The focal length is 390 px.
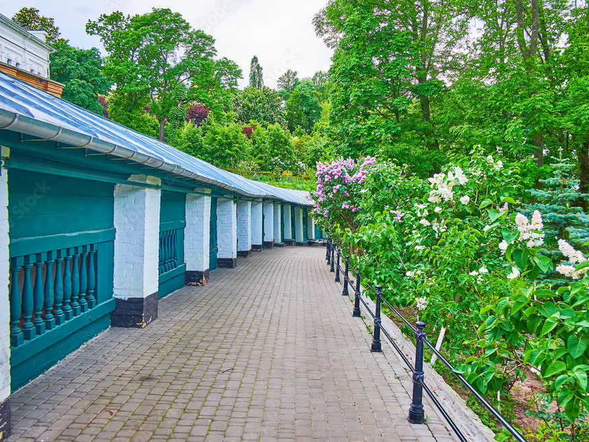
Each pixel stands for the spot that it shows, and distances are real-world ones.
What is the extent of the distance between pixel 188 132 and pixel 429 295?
102 feet

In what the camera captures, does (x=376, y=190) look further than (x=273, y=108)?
No

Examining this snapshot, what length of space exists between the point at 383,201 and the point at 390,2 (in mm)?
11371

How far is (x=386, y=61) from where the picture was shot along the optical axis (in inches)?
584

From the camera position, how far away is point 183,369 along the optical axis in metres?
4.80

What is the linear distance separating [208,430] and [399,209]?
4709 millimetres

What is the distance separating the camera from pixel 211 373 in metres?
4.71

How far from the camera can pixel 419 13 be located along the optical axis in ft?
51.6

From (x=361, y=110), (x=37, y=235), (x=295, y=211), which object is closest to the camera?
(x=37, y=235)

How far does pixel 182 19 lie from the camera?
95.0 feet

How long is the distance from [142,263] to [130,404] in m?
2.82

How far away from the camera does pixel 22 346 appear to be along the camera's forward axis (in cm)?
409

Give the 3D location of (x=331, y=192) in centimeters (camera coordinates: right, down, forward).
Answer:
(105, -81, 1093)

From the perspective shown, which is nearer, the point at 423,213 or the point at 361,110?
the point at 423,213

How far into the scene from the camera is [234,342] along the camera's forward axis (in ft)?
19.4

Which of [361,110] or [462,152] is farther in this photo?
[361,110]

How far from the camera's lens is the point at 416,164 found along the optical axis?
1383 centimetres

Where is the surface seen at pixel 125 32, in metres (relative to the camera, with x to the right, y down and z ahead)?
(-12.17, -13.56, 28.25)

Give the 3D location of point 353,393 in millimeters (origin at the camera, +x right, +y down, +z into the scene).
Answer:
(645, 1886, 4255)

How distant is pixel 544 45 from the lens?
47.6ft

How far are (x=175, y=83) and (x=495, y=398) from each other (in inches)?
1225

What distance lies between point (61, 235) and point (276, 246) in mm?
18646

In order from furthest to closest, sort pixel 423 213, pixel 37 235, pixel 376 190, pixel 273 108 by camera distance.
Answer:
pixel 273 108 → pixel 376 190 → pixel 423 213 → pixel 37 235
